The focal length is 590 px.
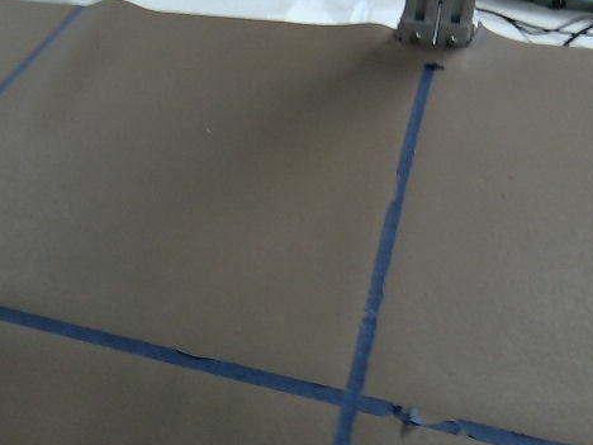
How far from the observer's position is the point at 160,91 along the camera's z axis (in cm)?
54.9

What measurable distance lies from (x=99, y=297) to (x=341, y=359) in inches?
6.64

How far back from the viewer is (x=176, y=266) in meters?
0.406

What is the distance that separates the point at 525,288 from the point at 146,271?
25.3cm

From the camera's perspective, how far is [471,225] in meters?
0.422

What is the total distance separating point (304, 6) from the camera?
853 millimetres

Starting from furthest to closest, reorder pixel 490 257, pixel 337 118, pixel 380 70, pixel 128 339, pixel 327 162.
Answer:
pixel 380 70 > pixel 337 118 > pixel 327 162 > pixel 490 257 > pixel 128 339

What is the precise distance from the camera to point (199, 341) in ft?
1.194

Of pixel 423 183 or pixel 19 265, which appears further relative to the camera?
pixel 423 183

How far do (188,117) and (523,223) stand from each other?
11.44 inches

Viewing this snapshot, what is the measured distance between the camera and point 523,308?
372 millimetres

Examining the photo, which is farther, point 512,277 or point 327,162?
point 327,162

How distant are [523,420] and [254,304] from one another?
17.2 cm

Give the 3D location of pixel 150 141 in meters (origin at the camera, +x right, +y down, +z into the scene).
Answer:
(-0.126, -0.070, 0.501)

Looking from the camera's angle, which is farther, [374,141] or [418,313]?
[374,141]

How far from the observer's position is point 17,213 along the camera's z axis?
44.9 cm

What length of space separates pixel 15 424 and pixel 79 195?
0.190 meters

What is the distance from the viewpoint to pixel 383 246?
0.411m

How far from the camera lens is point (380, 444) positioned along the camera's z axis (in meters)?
0.316

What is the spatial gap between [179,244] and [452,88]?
28.2cm

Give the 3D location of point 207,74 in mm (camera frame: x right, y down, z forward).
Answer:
(-86, -142, 566)

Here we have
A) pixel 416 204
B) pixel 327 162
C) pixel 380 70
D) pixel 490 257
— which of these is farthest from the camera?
pixel 380 70

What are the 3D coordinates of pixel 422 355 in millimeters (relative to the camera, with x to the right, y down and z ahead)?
(75, 80, 352)
